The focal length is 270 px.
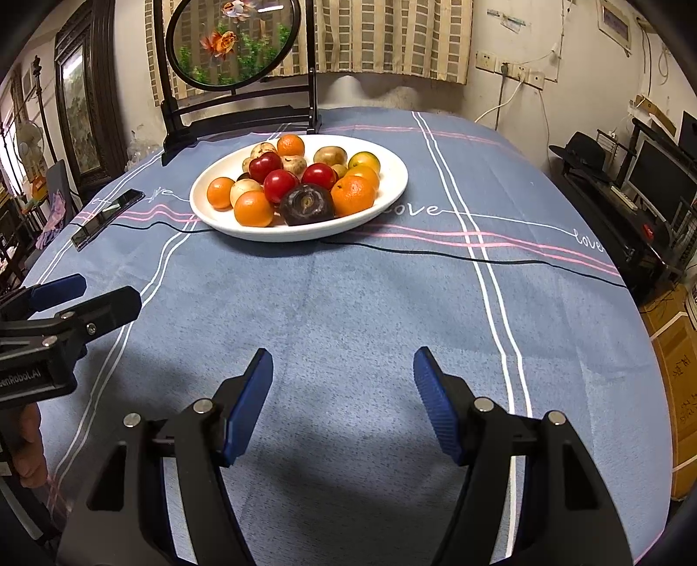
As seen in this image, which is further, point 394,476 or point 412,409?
point 412,409

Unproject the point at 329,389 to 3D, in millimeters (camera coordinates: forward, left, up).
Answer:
(153, 9, -63)

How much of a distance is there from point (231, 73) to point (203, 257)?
0.45m

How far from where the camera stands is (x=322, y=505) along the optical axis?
0.11m

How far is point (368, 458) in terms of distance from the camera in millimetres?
124

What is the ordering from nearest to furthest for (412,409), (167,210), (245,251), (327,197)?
(412,409), (327,197), (245,251), (167,210)

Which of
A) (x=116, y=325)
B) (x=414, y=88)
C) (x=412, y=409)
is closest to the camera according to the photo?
(x=116, y=325)

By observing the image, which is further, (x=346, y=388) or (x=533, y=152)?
(x=533, y=152)

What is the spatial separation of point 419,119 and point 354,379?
559 millimetres

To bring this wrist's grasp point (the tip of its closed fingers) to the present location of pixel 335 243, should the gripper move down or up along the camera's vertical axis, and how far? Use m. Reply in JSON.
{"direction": "up", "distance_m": 0.074}

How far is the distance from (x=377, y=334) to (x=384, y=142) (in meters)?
0.36

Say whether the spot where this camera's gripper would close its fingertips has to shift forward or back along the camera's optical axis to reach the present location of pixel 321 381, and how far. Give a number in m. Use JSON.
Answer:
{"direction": "forward", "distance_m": 0.027}

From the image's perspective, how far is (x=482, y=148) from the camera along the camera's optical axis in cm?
39.8

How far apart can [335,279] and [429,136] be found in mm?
379

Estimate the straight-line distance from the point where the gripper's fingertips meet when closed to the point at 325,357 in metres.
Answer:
0.04

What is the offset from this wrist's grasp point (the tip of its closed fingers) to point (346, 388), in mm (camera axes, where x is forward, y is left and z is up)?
(24, 1, -26)

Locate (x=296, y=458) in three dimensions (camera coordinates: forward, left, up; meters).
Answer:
(0.124, 0.027, -0.096)

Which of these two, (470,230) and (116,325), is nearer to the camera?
(116,325)

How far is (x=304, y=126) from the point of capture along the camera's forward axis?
0.53m

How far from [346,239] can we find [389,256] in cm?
4.4

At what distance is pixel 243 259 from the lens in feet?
0.76

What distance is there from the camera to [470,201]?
0.915ft

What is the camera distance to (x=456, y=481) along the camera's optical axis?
0.11m

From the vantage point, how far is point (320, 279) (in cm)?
21.1

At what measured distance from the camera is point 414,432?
132 millimetres

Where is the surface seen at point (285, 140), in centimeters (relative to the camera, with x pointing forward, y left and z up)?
(32.3, 8.1, 19.6)

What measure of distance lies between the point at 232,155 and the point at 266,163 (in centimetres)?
12.1
